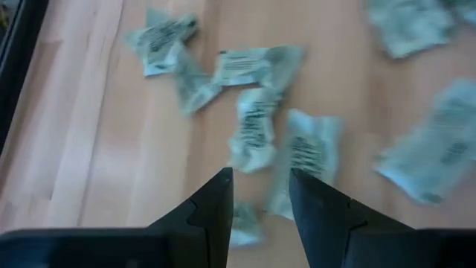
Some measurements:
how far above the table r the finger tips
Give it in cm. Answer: 2.9 cm.
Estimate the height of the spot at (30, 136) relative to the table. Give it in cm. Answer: 0.0 cm.
